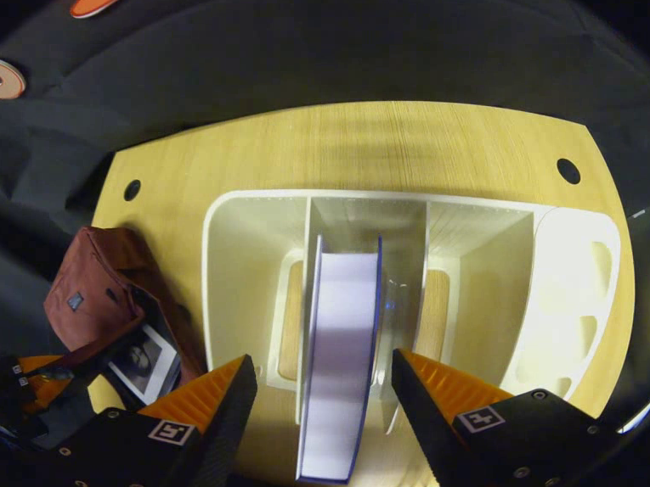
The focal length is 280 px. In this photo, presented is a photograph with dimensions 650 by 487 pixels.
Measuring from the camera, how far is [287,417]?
1.024ft

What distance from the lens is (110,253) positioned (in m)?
0.34

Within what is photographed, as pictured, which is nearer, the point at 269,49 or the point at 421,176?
the point at 269,49

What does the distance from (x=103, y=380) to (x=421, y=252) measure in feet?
2.30

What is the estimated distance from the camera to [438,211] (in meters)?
0.18

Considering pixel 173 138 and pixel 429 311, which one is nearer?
pixel 429 311

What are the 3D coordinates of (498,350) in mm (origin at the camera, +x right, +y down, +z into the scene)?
(145, 99, 176)

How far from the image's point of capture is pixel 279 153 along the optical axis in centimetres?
41.4

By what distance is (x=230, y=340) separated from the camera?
24.1cm

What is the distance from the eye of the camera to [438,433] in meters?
0.07

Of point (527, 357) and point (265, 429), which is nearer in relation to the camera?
point (527, 357)

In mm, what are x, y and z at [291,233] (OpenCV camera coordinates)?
(-34, -12, 284)

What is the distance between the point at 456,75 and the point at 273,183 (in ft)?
1.09

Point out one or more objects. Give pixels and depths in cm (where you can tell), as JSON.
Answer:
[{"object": "bookshelf", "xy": [240, 224], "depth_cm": 22.8}, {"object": "schoolbag", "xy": [99, 292], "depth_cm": 32.9}, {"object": "book", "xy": [341, 351]}, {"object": "table", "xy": [358, 139], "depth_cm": 39.0}]

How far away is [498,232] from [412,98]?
0.31 metres

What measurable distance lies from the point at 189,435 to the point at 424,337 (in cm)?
30.5

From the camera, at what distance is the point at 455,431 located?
0.205 ft

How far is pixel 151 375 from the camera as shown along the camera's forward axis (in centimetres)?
32.5
